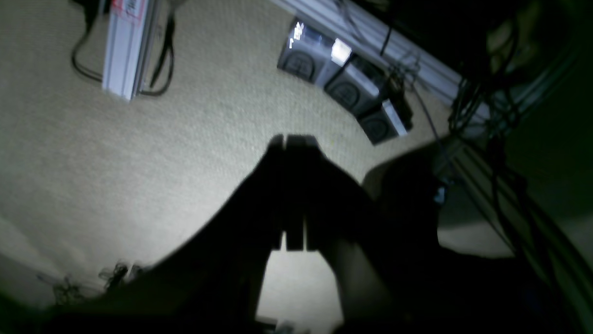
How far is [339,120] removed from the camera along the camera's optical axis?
742mm

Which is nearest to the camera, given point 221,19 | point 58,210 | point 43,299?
point 221,19

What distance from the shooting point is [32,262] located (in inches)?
47.16

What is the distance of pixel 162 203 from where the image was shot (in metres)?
0.951

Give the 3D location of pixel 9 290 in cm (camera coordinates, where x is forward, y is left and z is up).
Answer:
(136.5, 148.7, -64.1)

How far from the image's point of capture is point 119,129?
0.771 m

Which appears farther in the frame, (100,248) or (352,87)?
(100,248)

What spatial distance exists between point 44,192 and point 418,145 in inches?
49.54

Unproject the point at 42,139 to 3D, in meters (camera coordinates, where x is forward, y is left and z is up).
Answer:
(0.797, 0.760, 0.081)

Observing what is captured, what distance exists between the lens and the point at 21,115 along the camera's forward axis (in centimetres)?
75.2

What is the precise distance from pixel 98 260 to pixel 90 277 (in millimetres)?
179

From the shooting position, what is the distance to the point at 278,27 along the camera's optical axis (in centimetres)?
60.1

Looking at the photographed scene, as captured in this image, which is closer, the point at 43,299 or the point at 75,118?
the point at 75,118

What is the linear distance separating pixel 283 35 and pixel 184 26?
0.736 ft

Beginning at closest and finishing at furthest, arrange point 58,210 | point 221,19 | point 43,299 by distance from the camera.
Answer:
point 221,19 → point 58,210 → point 43,299

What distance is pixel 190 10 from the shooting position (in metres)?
0.584

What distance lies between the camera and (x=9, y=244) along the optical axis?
3.675ft

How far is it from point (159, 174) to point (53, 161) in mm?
325

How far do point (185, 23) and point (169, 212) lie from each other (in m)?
0.654

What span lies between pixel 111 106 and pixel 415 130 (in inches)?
33.08

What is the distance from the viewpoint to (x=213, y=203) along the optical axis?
945 millimetres

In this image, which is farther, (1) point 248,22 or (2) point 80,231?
(2) point 80,231

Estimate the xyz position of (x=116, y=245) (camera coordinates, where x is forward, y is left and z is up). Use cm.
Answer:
(110.4, 74.3, -32.6)
